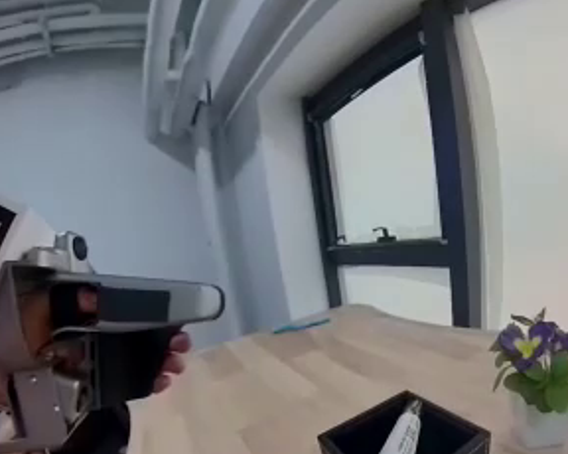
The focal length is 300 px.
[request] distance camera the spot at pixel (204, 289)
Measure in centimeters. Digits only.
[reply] 19.9
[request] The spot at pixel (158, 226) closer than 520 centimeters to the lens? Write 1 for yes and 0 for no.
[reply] 1
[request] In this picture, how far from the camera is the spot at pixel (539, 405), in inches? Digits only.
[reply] 6.0
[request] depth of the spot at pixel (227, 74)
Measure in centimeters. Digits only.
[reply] 186.3
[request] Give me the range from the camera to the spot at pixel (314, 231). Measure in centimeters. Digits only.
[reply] 171.0
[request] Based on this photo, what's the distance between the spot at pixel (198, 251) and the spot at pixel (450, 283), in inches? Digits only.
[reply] 75.9
